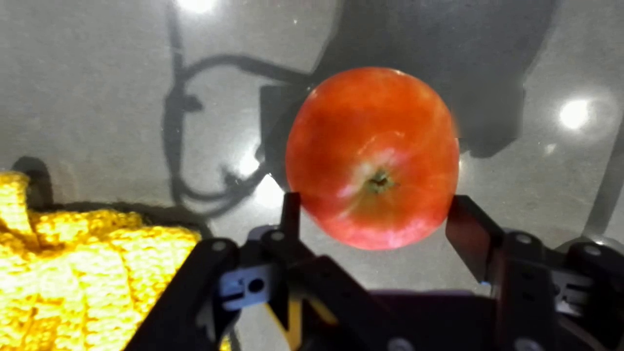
To fit around the red apple, the fingers should spread 2.9 inches.
